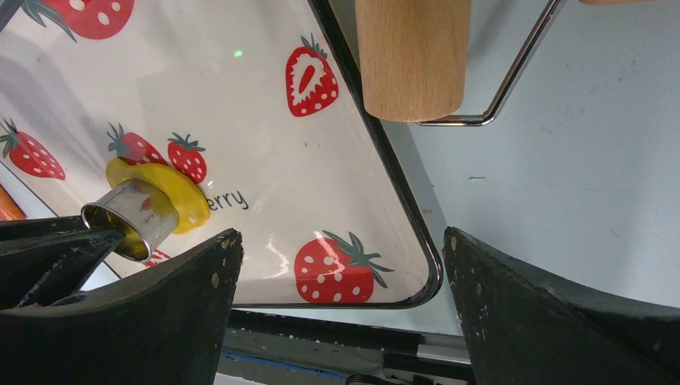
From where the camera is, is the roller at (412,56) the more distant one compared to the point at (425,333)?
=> No
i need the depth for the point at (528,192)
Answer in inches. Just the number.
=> 6.7
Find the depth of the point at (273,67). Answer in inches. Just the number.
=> 6.9
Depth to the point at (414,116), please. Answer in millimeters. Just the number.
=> 126
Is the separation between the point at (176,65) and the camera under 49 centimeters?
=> Yes
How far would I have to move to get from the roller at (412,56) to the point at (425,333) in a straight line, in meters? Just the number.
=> 0.234
